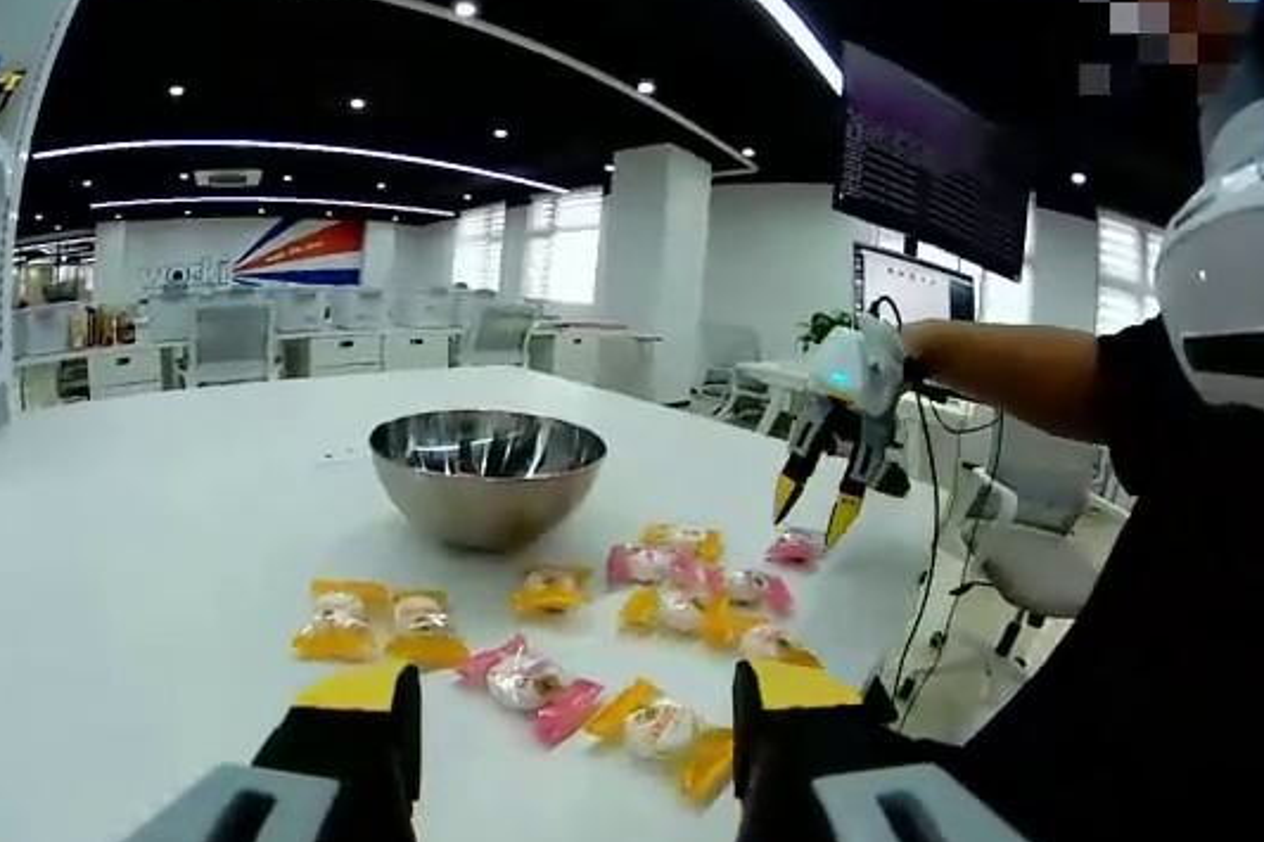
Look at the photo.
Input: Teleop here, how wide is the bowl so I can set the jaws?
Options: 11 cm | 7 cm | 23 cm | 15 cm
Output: 15 cm
